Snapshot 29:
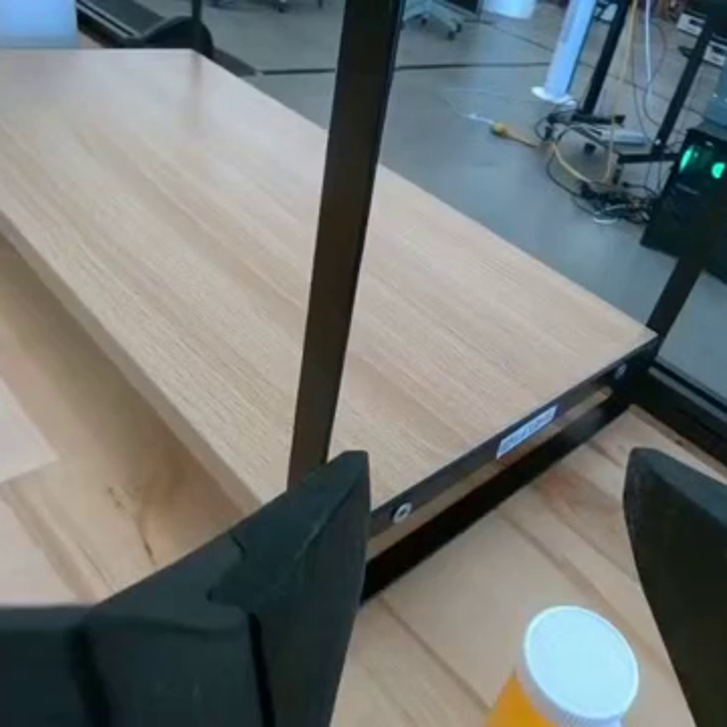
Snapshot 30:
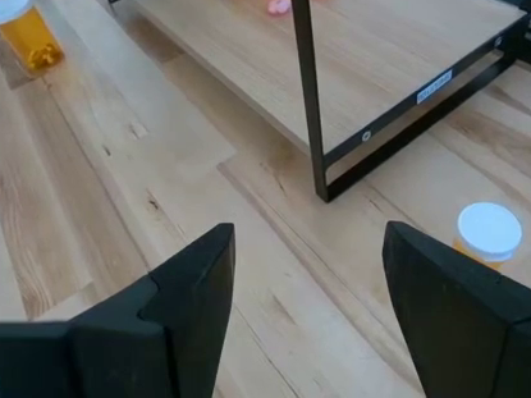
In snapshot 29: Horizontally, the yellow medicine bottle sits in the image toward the right.
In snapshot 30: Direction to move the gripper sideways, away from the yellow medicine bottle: right.
